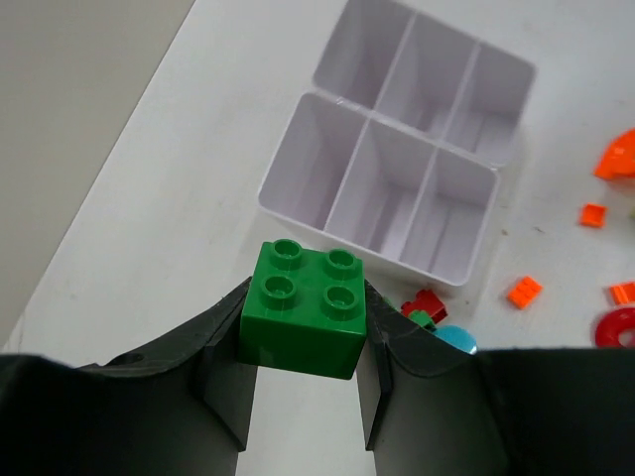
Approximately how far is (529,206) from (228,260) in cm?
29.7

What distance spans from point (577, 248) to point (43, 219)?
569 mm

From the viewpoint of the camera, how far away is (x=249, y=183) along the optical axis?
1.432 ft

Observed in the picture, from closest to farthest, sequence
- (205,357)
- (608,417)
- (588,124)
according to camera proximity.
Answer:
(608,417)
(205,357)
(588,124)

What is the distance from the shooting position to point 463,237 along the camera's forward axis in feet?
1.143

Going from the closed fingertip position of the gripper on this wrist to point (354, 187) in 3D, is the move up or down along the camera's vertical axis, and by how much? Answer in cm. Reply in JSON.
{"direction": "up", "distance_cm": 5.8}

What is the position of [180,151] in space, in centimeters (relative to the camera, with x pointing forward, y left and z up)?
(48.0, 17.4, 11.4)

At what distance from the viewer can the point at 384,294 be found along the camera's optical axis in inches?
14.12

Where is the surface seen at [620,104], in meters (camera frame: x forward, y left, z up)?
(0.343, -0.268, 0.124)

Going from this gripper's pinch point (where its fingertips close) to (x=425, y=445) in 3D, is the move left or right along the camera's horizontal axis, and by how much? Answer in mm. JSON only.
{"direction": "right", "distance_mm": 21}

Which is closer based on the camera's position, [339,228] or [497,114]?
[339,228]

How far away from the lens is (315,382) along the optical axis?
35.4 cm

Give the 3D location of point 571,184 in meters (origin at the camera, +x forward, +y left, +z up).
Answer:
(0.337, -0.220, 0.051)

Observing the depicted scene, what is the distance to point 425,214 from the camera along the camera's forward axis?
328mm

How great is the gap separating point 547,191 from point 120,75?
50.7 centimetres

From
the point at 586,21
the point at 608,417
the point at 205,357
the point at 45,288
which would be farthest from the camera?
the point at 45,288

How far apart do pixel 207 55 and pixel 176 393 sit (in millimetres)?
544

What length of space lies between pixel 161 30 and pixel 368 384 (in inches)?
22.71

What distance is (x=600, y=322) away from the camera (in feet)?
0.973

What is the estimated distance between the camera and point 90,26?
1.436 ft

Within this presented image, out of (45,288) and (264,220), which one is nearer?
(264,220)

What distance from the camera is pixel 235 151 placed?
455mm

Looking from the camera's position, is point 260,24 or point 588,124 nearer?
point 588,124

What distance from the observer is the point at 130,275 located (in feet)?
1.474

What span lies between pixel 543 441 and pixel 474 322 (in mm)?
325

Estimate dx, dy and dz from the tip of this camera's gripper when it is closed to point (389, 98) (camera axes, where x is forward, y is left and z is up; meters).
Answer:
(0.151, -0.059, 0.129)

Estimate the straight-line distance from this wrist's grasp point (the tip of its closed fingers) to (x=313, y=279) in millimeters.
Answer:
35
